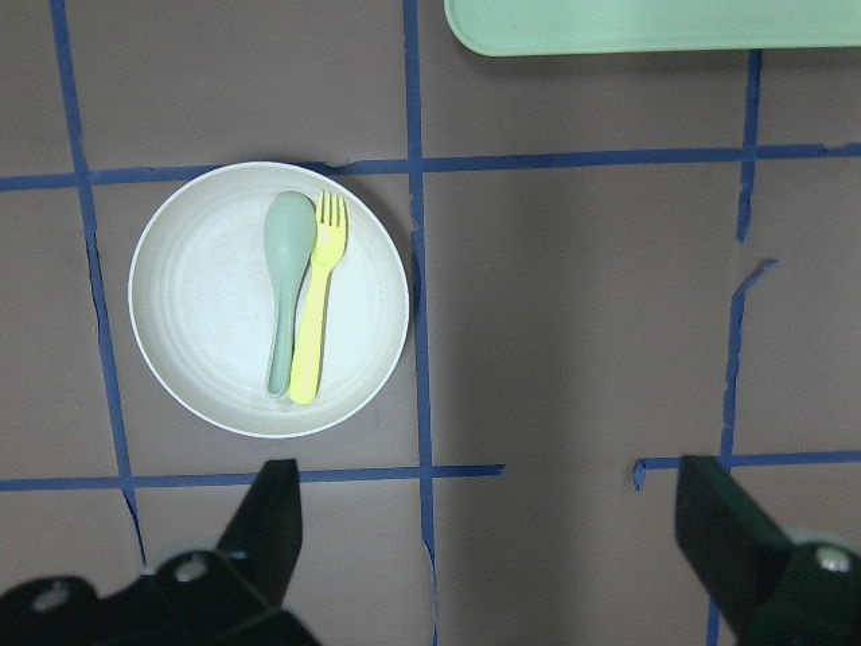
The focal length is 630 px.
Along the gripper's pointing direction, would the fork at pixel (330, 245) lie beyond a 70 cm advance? no
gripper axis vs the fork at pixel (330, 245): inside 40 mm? no
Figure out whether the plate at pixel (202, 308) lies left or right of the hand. left
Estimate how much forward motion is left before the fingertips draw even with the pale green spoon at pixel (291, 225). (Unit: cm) around 29.7 cm
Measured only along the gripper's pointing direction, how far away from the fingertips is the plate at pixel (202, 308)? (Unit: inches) around 12.3 in
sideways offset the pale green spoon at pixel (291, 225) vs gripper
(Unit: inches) 4.9 in to the left
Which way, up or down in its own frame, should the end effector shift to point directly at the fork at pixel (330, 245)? up
